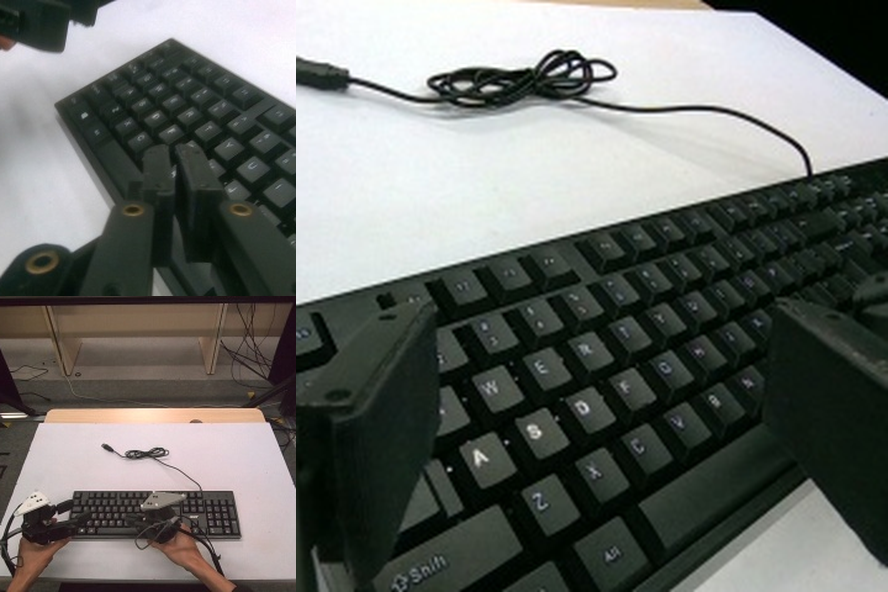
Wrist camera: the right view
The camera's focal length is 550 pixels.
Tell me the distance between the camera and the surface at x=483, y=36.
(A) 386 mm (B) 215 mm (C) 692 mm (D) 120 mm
A
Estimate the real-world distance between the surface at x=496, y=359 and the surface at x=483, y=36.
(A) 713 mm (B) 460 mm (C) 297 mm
C
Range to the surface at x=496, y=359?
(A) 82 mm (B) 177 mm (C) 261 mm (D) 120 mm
B
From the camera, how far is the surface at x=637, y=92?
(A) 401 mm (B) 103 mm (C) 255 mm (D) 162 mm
A
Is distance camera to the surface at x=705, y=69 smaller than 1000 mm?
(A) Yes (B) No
A
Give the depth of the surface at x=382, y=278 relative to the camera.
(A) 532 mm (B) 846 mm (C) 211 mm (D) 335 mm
C
